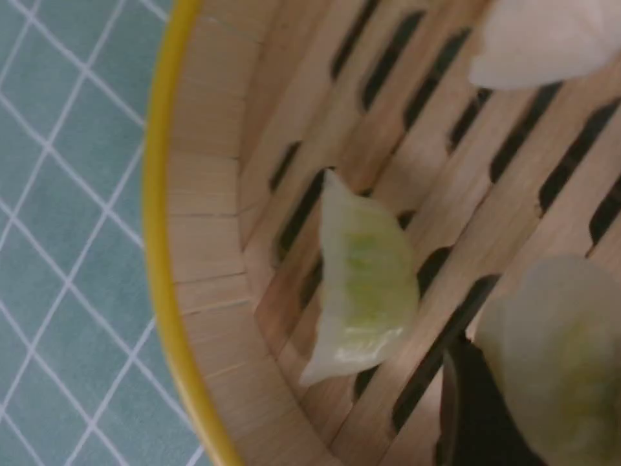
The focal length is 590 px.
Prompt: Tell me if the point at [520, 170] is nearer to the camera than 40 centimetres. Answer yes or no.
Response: yes

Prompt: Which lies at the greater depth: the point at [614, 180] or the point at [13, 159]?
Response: the point at [13, 159]

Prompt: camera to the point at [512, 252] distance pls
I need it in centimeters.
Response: 17.4 centimetres

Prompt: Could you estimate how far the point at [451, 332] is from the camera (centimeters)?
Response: 18.0 centimetres

